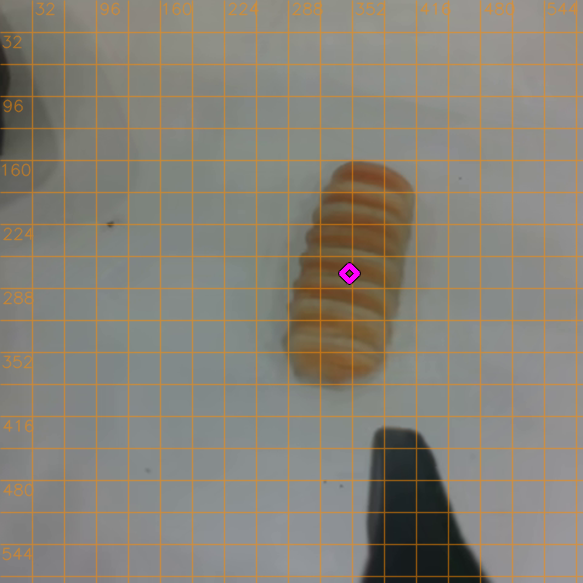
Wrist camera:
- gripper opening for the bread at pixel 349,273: 62mm.
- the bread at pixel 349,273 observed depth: 445mm.
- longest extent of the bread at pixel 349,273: 143mm.
